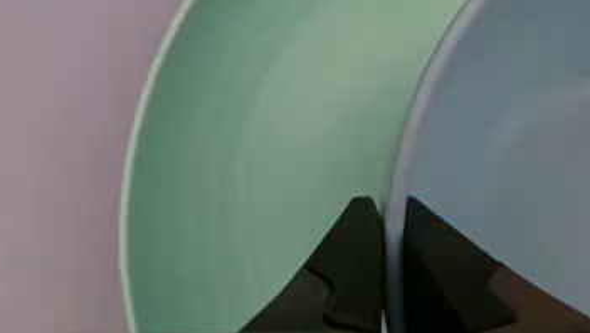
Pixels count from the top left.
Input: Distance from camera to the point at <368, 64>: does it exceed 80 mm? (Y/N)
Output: Y.
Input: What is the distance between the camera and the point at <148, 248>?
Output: 145 mm.
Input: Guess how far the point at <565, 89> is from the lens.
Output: 126 mm.
